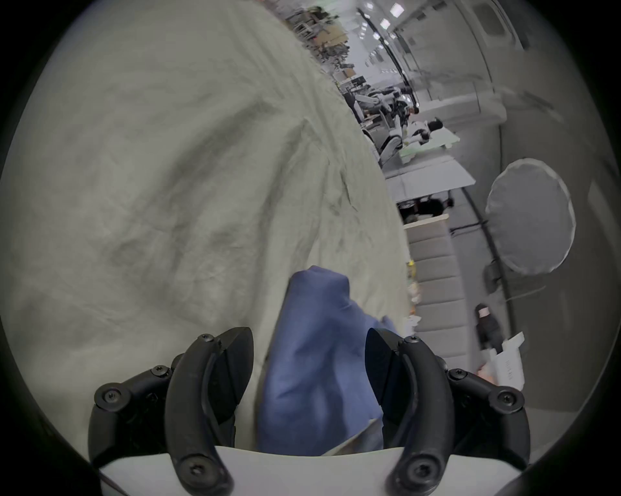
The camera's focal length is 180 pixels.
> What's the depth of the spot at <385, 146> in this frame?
2.527 metres.
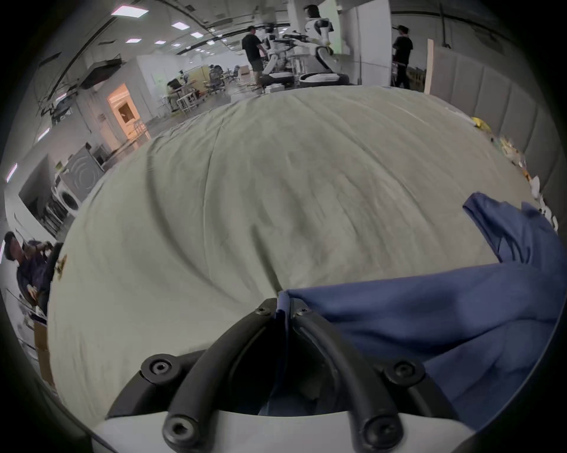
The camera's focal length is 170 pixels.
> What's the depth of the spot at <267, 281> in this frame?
0.135 metres.
